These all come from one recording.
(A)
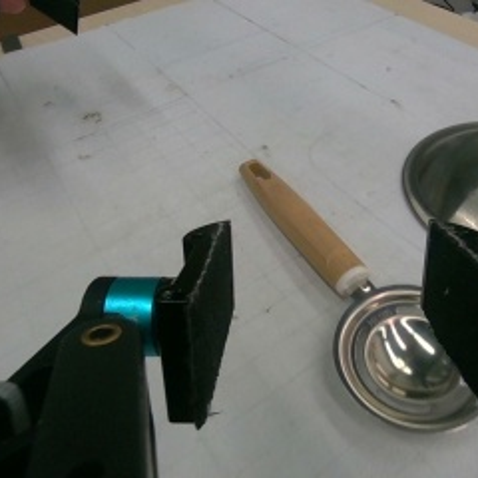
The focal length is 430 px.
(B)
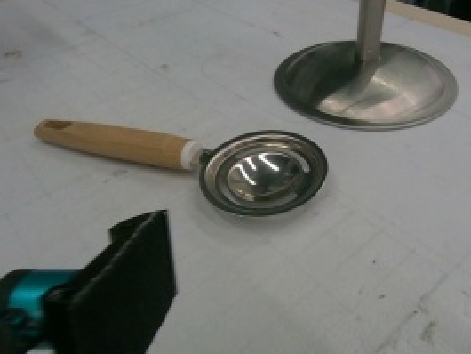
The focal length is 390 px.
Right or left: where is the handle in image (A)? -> Right
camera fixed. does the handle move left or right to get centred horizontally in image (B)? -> Right
